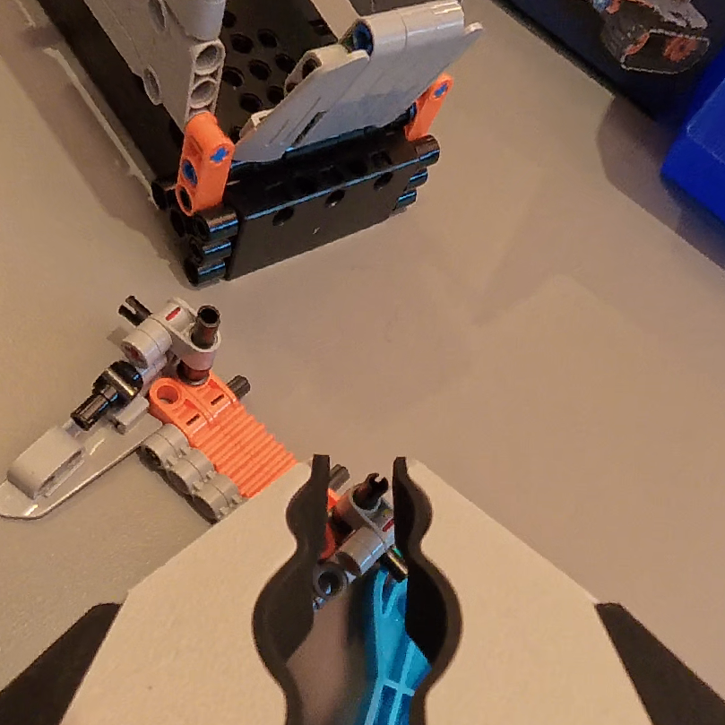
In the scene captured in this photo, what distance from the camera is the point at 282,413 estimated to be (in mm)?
183

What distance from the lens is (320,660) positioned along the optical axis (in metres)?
0.154

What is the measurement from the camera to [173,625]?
0.277 feet

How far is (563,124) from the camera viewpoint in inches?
11.01

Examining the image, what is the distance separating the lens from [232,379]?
0.183m

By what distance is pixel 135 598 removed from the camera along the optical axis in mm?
89

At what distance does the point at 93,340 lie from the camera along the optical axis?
176 mm

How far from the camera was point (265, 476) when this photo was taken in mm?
166
